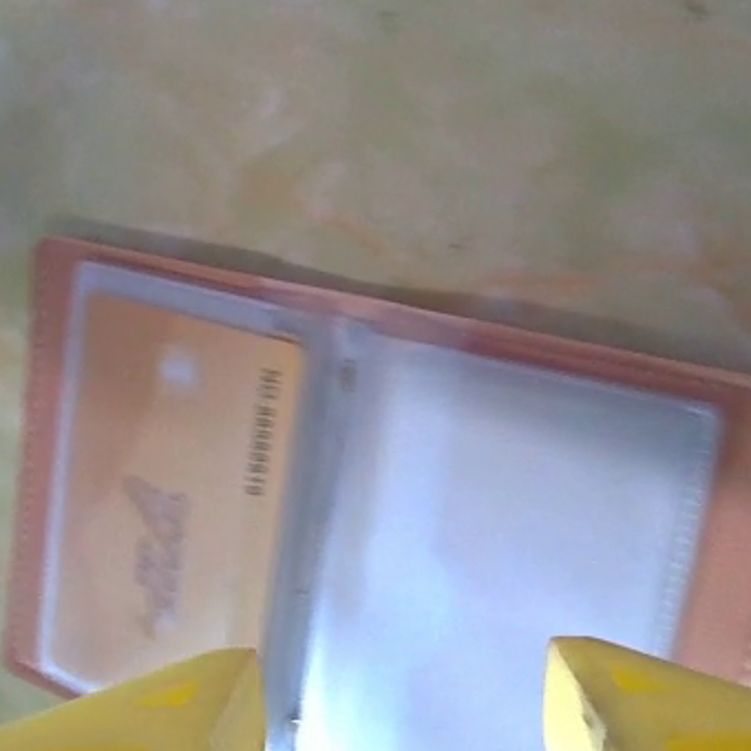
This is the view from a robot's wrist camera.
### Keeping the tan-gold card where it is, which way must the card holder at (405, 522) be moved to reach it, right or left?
Left

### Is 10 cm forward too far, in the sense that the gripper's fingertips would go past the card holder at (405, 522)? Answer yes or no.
Yes

